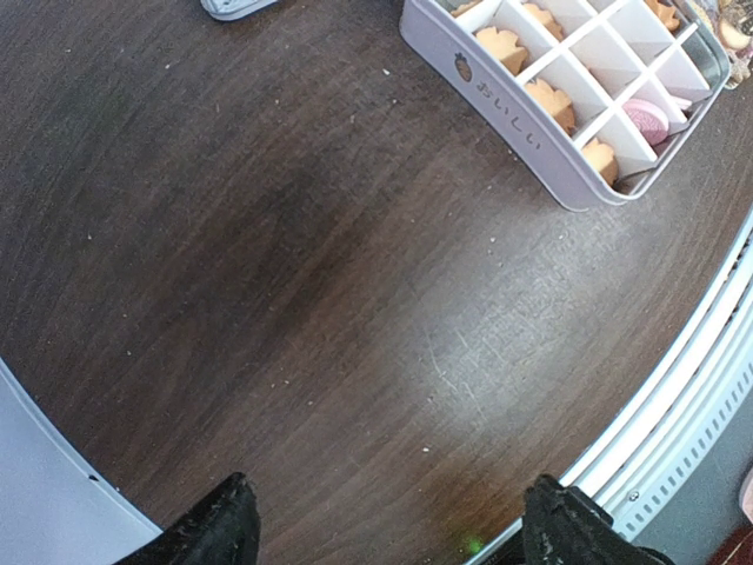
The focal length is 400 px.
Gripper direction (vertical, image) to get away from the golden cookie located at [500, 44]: down.
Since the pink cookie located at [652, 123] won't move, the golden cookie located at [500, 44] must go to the right in the image to meet it.
